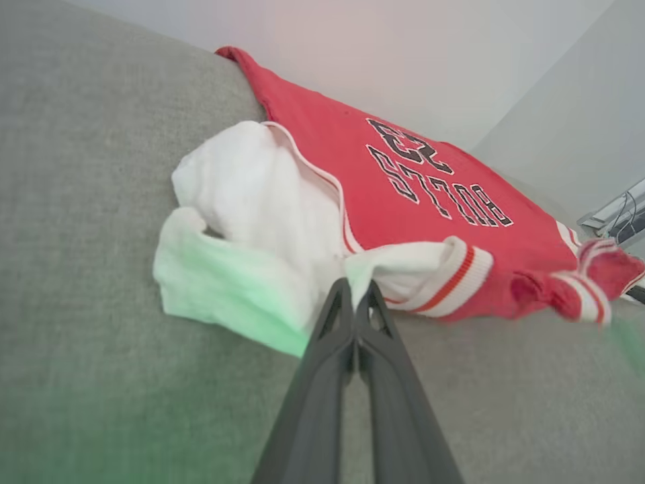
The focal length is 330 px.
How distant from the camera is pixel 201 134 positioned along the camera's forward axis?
0.21m

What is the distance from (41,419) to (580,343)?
1.174 ft

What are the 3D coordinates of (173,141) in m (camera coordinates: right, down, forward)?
(-0.085, -0.057, 0.196)

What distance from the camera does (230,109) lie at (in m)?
0.24

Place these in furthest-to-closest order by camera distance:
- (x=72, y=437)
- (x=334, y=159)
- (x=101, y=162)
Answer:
(x=334, y=159)
(x=101, y=162)
(x=72, y=437)

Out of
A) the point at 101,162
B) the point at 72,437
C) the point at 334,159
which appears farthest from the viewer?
the point at 334,159

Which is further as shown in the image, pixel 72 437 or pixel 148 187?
pixel 148 187

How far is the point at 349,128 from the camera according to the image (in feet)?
0.97

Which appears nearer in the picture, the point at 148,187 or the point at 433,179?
the point at 148,187

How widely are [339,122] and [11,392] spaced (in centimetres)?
26.3

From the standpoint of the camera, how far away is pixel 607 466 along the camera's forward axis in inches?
7.82

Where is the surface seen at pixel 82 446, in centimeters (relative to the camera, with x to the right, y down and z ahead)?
(-7.2, 6.2, 10.6)

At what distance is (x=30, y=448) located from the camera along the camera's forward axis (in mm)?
101

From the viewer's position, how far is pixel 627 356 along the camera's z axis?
0.30 meters

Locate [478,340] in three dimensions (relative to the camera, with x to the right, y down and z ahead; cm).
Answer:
(10.1, 6.5, 20.7)

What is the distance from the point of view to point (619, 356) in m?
0.30

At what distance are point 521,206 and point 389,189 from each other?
0.754 ft

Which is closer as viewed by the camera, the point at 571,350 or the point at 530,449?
the point at 530,449

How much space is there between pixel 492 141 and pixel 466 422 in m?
0.62

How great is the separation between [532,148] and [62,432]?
85.2 centimetres

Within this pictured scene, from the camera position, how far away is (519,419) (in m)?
0.18

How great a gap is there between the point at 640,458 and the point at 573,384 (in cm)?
8.1

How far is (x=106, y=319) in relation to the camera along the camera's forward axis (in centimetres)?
12.9
